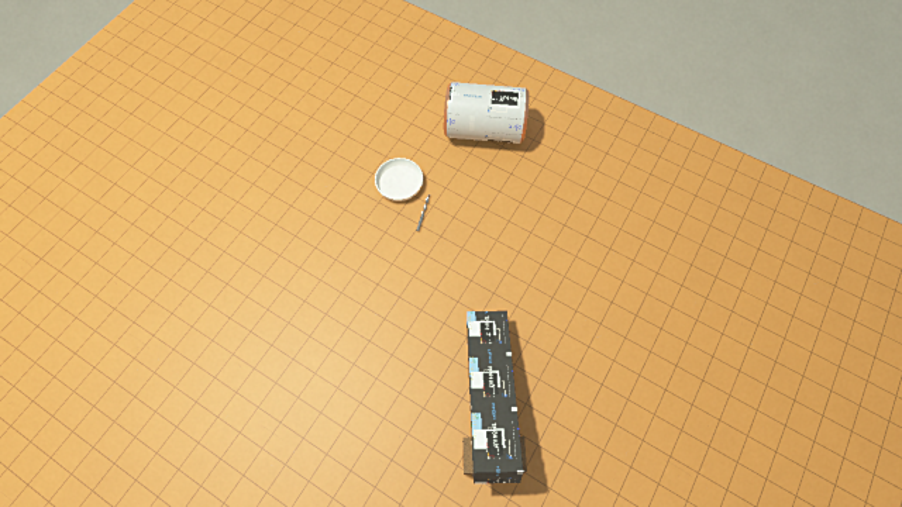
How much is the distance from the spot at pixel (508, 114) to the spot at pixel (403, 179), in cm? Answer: Roughly 16 cm
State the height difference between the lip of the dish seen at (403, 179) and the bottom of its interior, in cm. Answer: Roughly 1 cm
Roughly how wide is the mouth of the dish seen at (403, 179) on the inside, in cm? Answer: Roughly 6 cm
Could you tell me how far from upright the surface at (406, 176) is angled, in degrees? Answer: Roughly 89 degrees
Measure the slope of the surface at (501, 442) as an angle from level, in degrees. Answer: Roughly 16 degrees
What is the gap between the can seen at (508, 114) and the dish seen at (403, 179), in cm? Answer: Roughly 6 cm
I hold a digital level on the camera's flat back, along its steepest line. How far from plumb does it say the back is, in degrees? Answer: Roughly 66 degrees
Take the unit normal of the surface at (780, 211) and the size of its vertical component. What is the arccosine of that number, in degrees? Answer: Roughly 0 degrees
